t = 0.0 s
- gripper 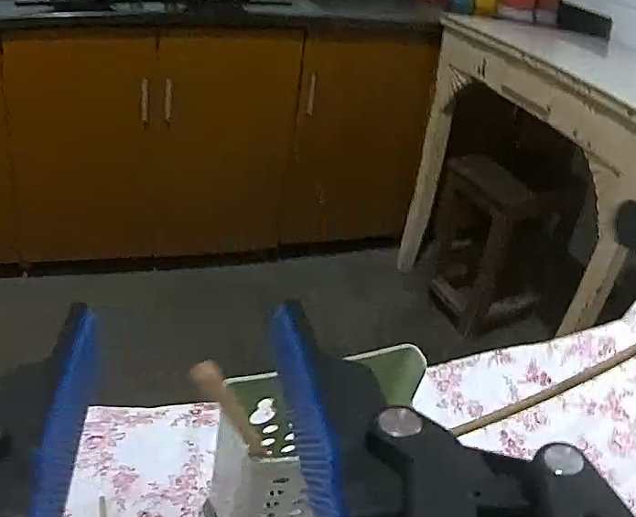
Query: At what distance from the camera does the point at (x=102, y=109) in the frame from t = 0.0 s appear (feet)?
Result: 4
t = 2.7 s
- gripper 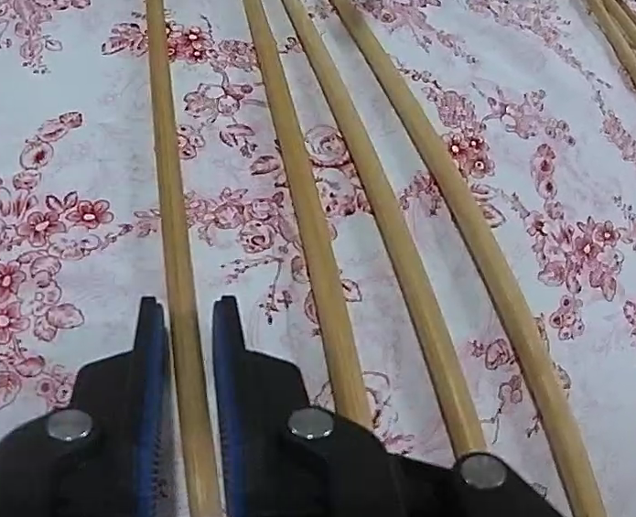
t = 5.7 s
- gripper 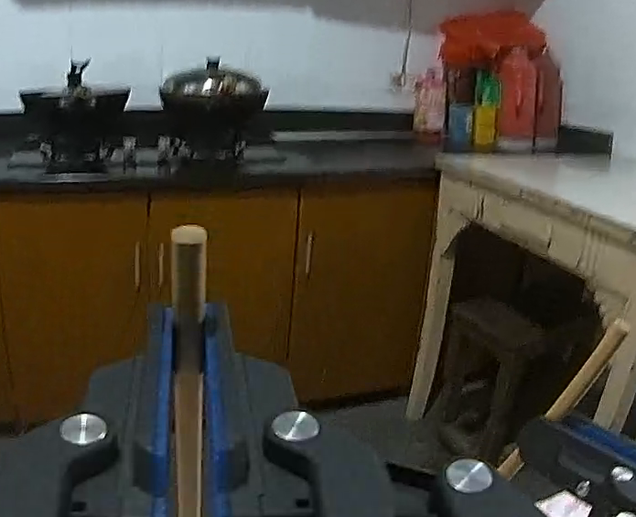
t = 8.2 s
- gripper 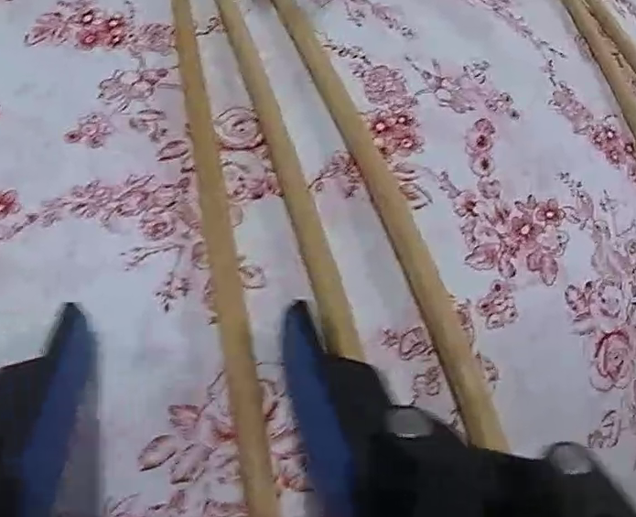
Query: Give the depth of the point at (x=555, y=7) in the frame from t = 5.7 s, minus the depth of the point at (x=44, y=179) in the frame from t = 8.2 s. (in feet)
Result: 6
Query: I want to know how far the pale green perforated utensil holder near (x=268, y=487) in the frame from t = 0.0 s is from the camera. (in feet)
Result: 1
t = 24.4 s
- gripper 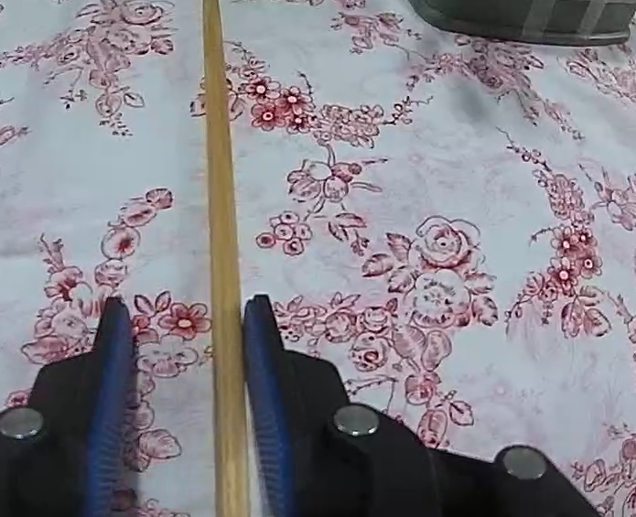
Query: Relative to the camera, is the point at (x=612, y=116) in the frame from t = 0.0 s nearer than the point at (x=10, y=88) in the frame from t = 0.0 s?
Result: Yes
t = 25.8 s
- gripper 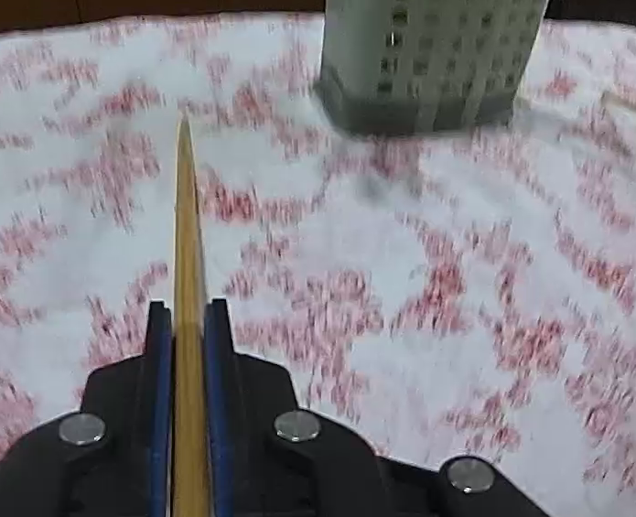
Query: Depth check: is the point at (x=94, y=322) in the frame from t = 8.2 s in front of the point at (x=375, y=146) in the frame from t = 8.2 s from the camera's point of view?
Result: Yes
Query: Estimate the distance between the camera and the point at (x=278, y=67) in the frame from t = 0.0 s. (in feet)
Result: 5
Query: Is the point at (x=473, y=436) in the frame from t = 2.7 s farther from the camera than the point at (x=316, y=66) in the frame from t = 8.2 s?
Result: No
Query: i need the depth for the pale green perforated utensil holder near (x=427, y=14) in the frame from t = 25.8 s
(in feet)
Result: 1
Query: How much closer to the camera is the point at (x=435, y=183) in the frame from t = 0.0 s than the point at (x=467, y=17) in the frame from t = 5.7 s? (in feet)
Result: 1
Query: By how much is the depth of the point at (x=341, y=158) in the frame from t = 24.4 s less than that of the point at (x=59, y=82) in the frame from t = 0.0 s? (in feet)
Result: 3
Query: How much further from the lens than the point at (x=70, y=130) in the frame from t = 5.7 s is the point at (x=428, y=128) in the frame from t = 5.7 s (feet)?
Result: 2
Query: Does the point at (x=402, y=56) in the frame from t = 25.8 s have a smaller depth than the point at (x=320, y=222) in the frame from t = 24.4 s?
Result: No
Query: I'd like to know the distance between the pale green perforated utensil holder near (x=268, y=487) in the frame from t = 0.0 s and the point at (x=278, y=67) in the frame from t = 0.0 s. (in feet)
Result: 4
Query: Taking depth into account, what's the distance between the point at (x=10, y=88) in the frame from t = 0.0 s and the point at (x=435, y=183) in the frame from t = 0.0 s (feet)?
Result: 4
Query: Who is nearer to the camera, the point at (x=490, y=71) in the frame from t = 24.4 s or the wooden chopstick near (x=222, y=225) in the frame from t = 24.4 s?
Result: wooden chopstick near (x=222, y=225) in the frame from t = 24.4 s
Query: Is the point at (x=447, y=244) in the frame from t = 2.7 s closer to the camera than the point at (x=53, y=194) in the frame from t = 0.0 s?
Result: Yes
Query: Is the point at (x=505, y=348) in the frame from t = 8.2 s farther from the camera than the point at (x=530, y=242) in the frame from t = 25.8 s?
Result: No
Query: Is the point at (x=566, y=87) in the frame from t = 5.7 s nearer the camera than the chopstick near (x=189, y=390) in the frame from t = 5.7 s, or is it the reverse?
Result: chopstick near (x=189, y=390) in the frame from t = 5.7 s
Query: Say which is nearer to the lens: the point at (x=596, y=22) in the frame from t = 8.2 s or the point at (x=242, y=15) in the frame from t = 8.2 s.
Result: point at (x=242, y=15) in the frame from t = 8.2 s
